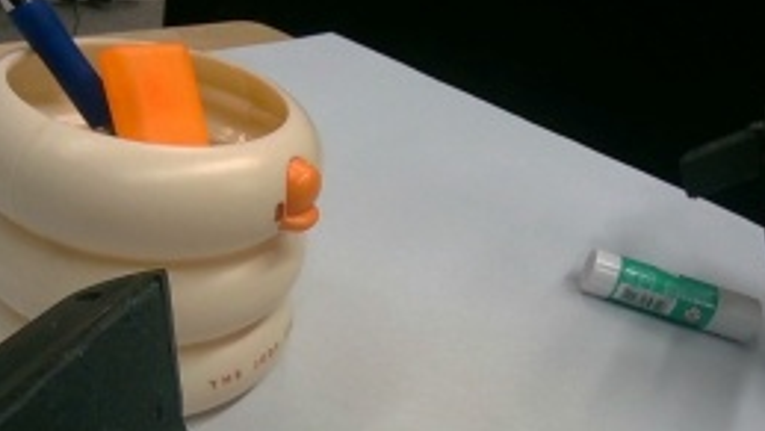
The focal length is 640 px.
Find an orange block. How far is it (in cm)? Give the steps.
Position in the image: (146, 69)
Opposite edges: (111, 106), (197, 85)
Span in pixels = sqrt((197 - 111)^2 + (106 - 85)^2) = 89 px
True span ≈ 2.6 cm
Depth = focal length * true span / span in pixels = 640 * 2.6 / 89 = 18.7 cm
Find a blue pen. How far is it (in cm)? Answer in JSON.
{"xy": [36, 22], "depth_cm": 18.3}
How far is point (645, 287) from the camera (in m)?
0.347
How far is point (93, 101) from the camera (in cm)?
19.6
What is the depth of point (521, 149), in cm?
51.2
